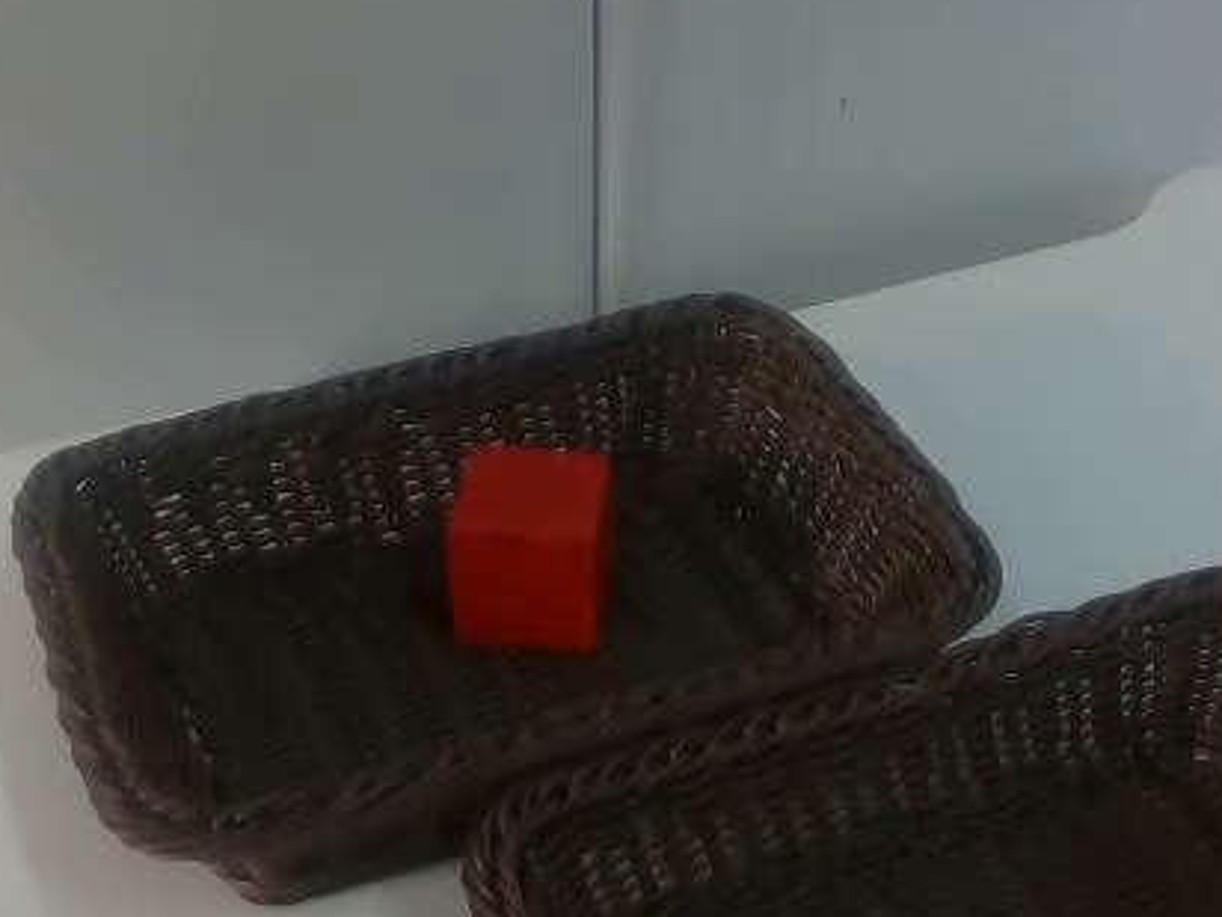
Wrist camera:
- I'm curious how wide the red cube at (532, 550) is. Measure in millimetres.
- It measures about 52 millimetres.
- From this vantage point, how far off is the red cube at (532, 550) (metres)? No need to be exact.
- It's about 0.58 metres away.
